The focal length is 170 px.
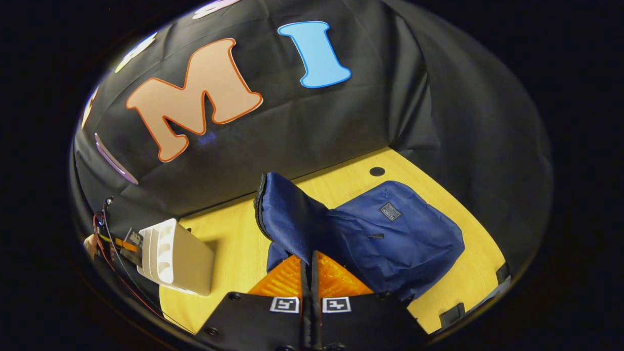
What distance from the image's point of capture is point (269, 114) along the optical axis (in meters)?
0.37

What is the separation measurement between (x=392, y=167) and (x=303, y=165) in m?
0.29

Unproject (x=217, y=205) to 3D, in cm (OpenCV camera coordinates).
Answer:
(-35.3, 12.5, 52.6)

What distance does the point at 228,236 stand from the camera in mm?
408

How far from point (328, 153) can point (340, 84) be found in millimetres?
236

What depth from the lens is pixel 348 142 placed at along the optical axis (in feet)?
1.60

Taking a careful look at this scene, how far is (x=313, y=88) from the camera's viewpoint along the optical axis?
35.6 cm

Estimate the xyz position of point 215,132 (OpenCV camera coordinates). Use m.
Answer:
(-0.241, -0.125, 0.344)

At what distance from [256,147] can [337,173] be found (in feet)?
0.91

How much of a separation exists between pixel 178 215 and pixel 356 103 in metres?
0.80

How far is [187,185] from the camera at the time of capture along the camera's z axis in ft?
1.33

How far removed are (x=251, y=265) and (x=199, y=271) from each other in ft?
0.52

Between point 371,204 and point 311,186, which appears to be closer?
point 371,204

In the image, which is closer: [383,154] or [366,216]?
[366,216]

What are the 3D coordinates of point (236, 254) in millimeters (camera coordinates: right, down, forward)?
(-204, 237, 352)

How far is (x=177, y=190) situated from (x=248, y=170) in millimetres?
276

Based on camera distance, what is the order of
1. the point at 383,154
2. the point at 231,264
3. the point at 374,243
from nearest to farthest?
the point at 374,243 < the point at 231,264 < the point at 383,154

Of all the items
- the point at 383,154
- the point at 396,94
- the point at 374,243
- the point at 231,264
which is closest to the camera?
the point at 374,243

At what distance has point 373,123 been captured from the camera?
47.1cm

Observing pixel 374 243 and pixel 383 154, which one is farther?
pixel 383 154

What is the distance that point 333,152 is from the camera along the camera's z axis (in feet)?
1.63

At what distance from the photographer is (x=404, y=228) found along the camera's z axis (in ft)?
0.86

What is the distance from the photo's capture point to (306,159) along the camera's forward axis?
0.48 m
